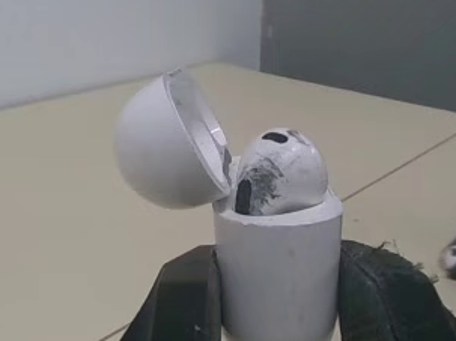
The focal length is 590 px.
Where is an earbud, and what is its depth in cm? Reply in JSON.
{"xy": [283, 178], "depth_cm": 8.5}
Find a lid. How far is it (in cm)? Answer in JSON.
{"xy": [173, 155], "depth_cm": 8.2}
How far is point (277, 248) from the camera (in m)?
0.082
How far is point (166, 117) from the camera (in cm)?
8.2
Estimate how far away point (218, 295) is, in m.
0.085
